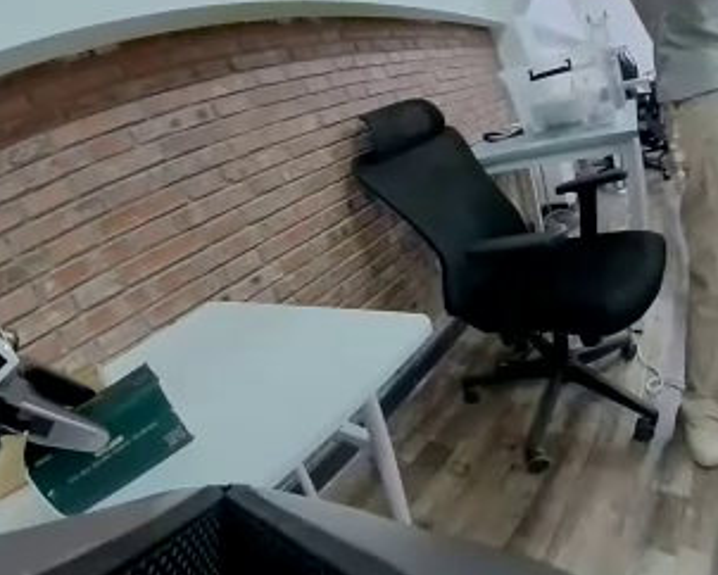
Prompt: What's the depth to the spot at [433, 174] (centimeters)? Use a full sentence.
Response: The spot at [433, 174] has a depth from the camera of 126 centimeters.

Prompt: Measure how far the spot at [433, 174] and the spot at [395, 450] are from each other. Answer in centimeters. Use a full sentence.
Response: The Euclidean distance from the spot at [433, 174] to the spot at [395, 450] measures 94 centimeters.

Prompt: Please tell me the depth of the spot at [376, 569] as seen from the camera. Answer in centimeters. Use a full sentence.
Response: The camera is separated from the spot at [376, 569] by 6 centimeters.

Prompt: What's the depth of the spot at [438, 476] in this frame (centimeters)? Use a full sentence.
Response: The camera depth at the spot at [438, 476] is 108 centimeters.

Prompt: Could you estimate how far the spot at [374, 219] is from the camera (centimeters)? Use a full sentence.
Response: The spot at [374, 219] appears at a camera distance of 132 centimeters.

